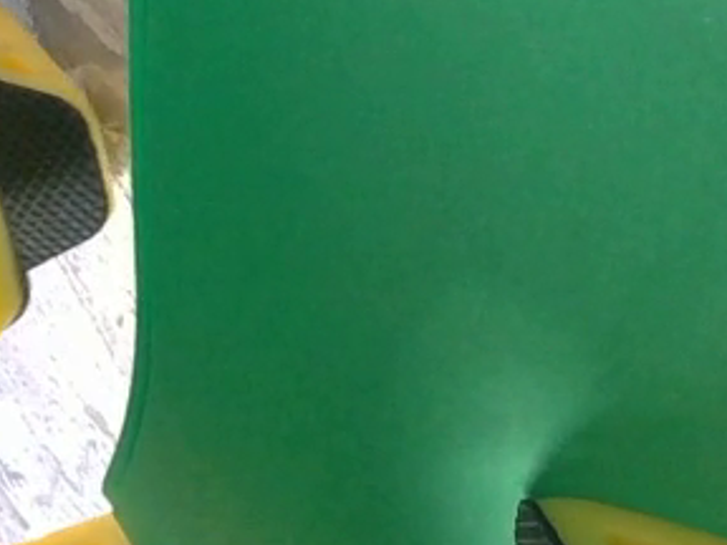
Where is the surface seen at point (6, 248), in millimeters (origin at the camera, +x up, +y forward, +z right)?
(2, 89, -32)

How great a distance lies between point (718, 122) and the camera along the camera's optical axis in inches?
2.71

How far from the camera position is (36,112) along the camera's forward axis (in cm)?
9.9

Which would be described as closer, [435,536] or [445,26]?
[445,26]

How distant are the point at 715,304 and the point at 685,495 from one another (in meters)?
0.02

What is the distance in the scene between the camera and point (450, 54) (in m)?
0.08

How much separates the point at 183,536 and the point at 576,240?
0.04 metres

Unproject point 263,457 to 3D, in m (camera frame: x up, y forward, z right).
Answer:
(-0.017, 0.094, -0.009)

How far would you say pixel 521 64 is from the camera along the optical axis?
75 mm

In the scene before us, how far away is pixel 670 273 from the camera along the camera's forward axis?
7.6 cm

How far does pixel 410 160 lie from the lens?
3.22 inches

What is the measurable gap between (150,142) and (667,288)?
0.05 metres

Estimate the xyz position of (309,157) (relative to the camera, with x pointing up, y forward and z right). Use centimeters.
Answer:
(1.0, 8.3, -0.5)

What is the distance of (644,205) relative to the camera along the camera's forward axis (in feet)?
0.25

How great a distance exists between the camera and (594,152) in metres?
0.07

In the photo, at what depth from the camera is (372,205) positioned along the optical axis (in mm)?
84

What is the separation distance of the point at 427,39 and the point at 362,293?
2.3 centimetres

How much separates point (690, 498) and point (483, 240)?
27 mm
